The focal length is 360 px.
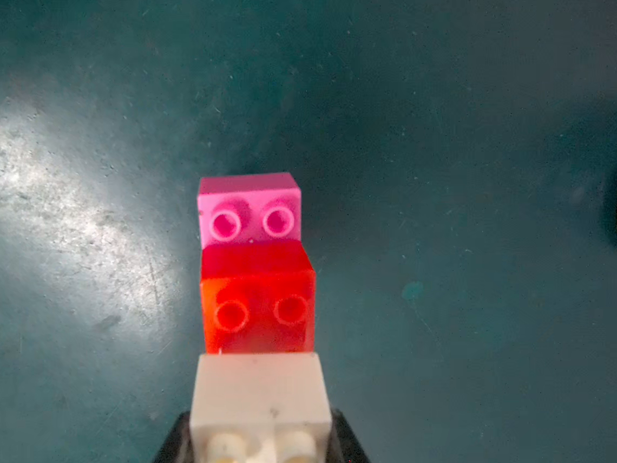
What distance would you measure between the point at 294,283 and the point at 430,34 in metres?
0.17

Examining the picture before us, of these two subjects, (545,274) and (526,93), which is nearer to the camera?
(526,93)

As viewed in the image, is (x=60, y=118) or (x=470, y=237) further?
(x=470, y=237)

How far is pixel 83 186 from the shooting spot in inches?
7.32

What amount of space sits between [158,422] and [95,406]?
46 mm

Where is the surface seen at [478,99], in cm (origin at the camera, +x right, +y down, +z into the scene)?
(9.4, -7.1, 22.8)

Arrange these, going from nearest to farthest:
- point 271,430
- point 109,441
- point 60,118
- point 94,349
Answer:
point 271,430, point 60,118, point 94,349, point 109,441

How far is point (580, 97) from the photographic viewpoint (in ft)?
0.80

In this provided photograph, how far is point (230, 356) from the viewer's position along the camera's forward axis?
0.10 meters

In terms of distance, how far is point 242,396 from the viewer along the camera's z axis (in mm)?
88

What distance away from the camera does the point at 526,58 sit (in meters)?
0.23

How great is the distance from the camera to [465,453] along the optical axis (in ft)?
1.12

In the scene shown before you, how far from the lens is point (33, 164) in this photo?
6.89 inches

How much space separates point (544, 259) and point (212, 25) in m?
0.26

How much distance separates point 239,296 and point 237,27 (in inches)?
5.53

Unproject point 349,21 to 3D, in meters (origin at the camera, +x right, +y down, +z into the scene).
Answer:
(0.019, -0.102, 0.195)

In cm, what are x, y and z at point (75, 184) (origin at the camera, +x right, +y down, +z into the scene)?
(-13.0, -2.4, 18.4)

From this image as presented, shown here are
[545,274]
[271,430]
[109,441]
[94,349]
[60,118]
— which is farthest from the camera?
[545,274]

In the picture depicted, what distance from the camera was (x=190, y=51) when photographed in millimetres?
178

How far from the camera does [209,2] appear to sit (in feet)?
0.57

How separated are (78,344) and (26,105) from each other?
140 millimetres

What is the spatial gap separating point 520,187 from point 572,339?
0.14 m
